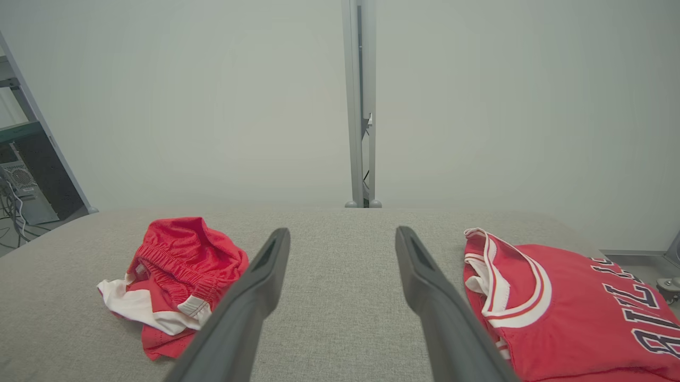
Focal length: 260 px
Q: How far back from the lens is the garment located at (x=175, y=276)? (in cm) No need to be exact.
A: It's roughly 28 cm from the lens.
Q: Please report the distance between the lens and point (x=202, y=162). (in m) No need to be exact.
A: Estimated at 0.81 m.
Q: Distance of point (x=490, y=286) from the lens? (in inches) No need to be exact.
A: Point (x=490, y=286) sits about 10 in away.
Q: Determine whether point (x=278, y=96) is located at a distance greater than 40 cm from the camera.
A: yes
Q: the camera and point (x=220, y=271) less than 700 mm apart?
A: yes
